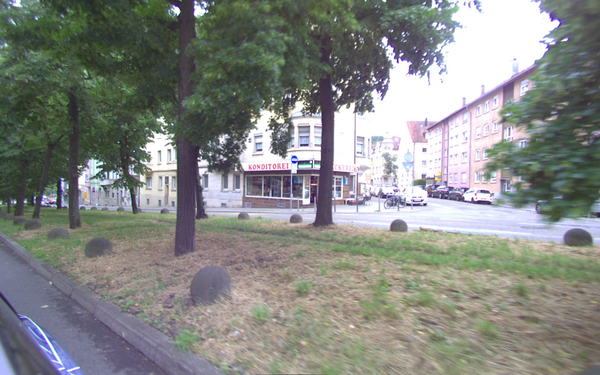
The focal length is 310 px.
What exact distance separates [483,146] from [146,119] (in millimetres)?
37408

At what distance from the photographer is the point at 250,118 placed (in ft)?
14.5

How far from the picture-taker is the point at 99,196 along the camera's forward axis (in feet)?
201

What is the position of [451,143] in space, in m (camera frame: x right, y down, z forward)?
(24.35, -6.52, 48.73)

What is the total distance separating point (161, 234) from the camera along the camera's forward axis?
850 cm

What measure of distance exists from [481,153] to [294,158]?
28.6 meters

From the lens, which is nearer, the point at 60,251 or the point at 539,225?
the point at 60,251

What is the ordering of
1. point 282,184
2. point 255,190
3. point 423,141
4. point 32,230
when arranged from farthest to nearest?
1. point 423,141
2. point 255,190
3. point 282,184
4. point 32,230

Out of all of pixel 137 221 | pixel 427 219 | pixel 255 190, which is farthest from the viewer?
pixel 255 190

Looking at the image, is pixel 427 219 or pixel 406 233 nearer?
pixel 406 233

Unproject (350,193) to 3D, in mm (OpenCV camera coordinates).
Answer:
(4731, 587, 26837)

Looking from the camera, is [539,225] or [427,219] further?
[427,219]

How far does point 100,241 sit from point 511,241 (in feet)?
30.3

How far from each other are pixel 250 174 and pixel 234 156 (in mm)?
21443

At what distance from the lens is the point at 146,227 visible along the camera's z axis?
1095 centimetres

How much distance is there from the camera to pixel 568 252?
5.17 metres

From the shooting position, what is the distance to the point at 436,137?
181 feet

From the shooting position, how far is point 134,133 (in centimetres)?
1564

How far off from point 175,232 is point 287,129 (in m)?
4.64

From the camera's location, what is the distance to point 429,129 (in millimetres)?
58894

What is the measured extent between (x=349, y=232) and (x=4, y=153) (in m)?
20.1

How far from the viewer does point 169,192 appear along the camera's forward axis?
38.3 meters

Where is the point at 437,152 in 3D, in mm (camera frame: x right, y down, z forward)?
(24781, -5641, 54139)
